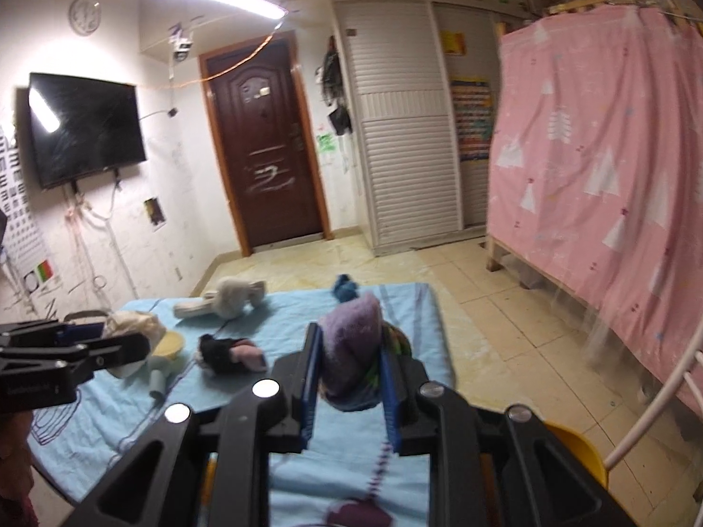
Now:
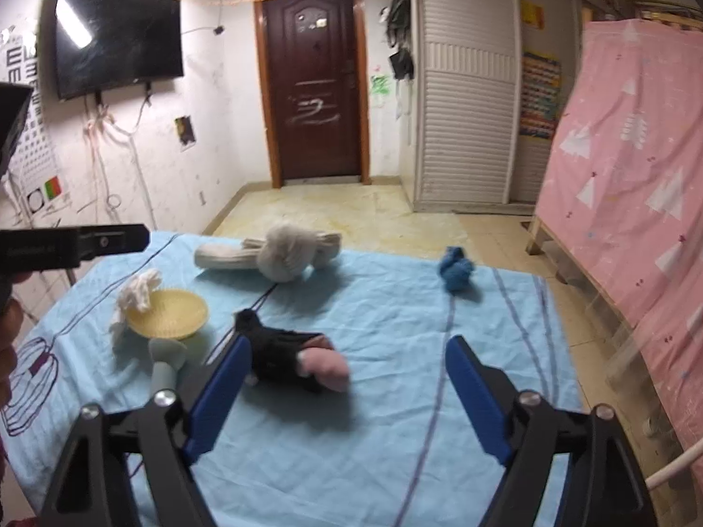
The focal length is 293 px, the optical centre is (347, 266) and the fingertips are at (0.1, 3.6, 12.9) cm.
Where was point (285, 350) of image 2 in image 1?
[223, 347]
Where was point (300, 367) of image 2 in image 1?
[232, 356]
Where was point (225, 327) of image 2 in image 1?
[195, 349]
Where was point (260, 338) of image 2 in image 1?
[210, 344]
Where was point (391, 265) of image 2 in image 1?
[303, 296]
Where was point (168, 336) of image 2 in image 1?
[159, 355]
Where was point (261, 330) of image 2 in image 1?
[211, 340]
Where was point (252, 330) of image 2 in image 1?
[206, 341]
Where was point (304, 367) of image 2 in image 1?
[234, 356]
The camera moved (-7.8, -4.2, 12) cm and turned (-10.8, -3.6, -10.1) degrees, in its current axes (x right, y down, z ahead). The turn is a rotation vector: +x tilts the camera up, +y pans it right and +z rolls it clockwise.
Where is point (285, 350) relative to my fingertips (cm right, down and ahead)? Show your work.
In image 1: (223, 347)
Lens distortion: small
Without the rotation = (223, 347) rotated by (10.8, 3.6, 10.1) degrees = (240, 269)
Parallax in y = 269 - 350 = -81 px
Pixels from centre = 269 - 266 = 3 px
Depth = (focal length × move down - pixels from centre × move ahead) / parallax = (293 × (-4.2) - 3 × 12) / (-81) = (-1230.6 - 36) / (-81) = -1266.6 / (-81) = 15.6 cm
Right of the camera ≈ -3.5 cm
Down from the camera ≈ 4.7 cm
From the fingertips = (right, down, depth) - fingertips = (-3.5, 4.7, 15.6) - (0.1, 3.6, 12.9) = (-3.6, 1.1, 2.7) cm
Would the fingertips close on that exact spot? no
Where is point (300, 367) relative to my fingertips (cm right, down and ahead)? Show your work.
In image 1: (232, 356)
Lens distortion: small
Without the rotation = (232, 356) rotated by (10.8, 3.6, 10.1) degrees = (248, 279)
Parallax in y = 279 - 367 = -88 px
Pixels from centre = 279 - 266 = 13 px
Depth = (focal length × move down - pixels from centre × move ahead) / parallax = (293 × (-4.2) - 13 × 12) / (-88) = (-1230.6 - 156) / (-88) = -1386.6 / (-88) = 15.8 cm
Right of the camera ≈ -2.6 cm
Down from the camera ≈ 5.8 cm
From the fingertips = (right, down, depth) - fingertips = (-2.6, 5.8, 15.8) - (0.1, 3.6, 12.9) = (-2.7, 2.2, 2.9) cm
Would the fingertips close on that exact spot? no
